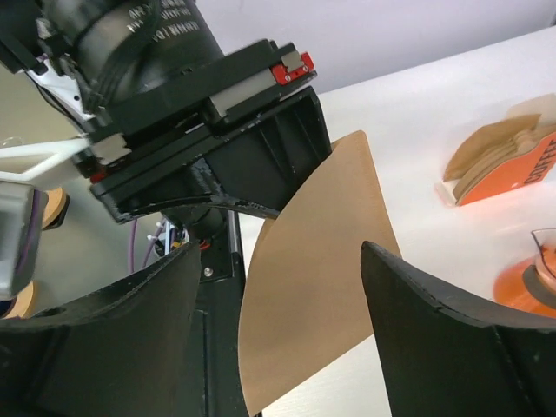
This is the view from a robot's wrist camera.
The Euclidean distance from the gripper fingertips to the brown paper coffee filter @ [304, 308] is 39 mm.
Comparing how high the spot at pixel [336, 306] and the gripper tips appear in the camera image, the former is lower.
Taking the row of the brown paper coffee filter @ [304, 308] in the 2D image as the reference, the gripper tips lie above it.
